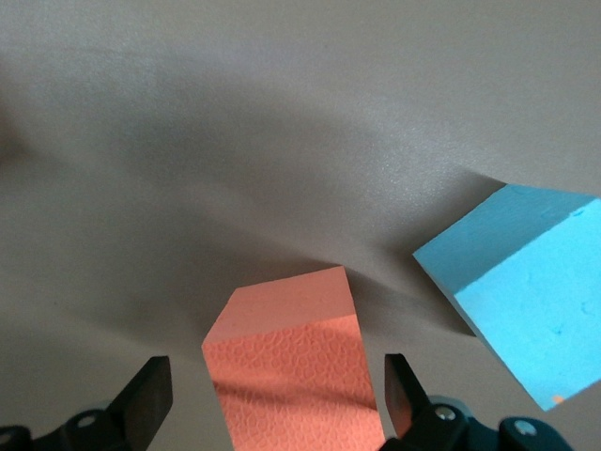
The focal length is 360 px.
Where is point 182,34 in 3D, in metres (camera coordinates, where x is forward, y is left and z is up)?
(0.171, 0.057, 0.092)

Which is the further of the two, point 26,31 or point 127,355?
point 127,355

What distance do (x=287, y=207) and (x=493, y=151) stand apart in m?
0.104

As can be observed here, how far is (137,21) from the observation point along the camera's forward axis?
171mm

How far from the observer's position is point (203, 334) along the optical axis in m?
0.201

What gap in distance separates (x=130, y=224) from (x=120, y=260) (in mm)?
21

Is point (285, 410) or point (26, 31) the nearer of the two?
point (285, 410)

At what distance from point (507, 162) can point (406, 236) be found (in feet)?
0.198

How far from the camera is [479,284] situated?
0.129 meters

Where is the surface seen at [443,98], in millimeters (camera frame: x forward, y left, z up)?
(172, -67, 61)

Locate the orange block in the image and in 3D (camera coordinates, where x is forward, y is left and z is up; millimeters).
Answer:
(291, 363), at (134, 4, -50)

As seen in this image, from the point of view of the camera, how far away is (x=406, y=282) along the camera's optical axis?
190mm

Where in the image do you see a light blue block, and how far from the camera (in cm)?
(526, 290), 12.9 cm

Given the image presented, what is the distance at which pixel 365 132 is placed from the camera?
0.578ft

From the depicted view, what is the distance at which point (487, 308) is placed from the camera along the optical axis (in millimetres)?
131

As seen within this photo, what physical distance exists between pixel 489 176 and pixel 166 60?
0.548 ft

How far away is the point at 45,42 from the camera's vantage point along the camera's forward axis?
0.175m

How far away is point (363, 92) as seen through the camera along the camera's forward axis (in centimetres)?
17.3

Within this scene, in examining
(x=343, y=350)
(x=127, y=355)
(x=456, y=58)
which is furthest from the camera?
(x=127, y=355)
